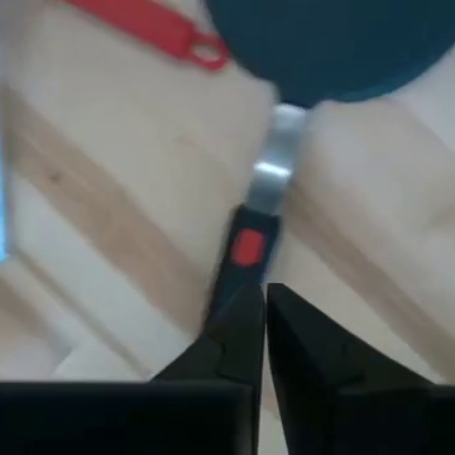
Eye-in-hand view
A point further along the ray from the red handle at (154, 23) past the black-red handle at (247, 252) lies on which side of the black-red handle at (247, 252), right or left?
right

Slicing the image top to bottom at a point between the red handle at (154, 23) and the black-red handle at (247, 252), would the red handle at (154, 23) be in the left or right half?
left

Reading the image from its top edge downward, does the black-red handle at (247, 252) come after the red handle at (154, 23)?
yes

